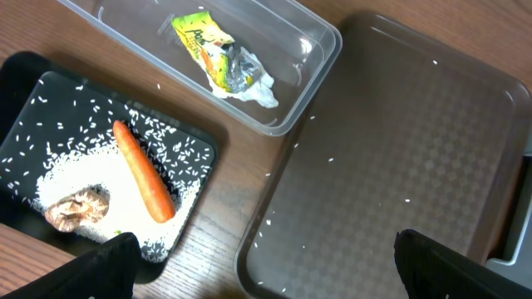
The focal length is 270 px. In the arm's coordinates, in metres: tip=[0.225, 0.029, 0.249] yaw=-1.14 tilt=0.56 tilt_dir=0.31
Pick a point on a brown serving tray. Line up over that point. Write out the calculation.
Brown serving tray: at (403, 163)
Where the gripper would land: (251, 195)
Offset right in the image: about 0.203 m
Offset up in the image: about 0.045 m
Image right, in the arm's axes = (cos(yaw), sin(yaw)) = (cos(-1.14), sin(-1.14)) = (0.418, -0.909)
Image up, in the arm's axes = (-sin(yaw), cos(yaw)) = (0.909, 0.418)
Move = offset right * image right + offset up * image up = 0.203 * (0.418, -0.909) + 0.045 * (0.909, 0.418) = (0.126, -0.166) m
Goal = tip + move = (0.225, 0.029) + (0.126, -0.166) = (0.351, -0.137) m
Length of the move = sqrt(0.126^2 + (-0.166)^2) = 0.208 m
Already lined up (within 0.02 m)? 0.208 >= 0.02, so no
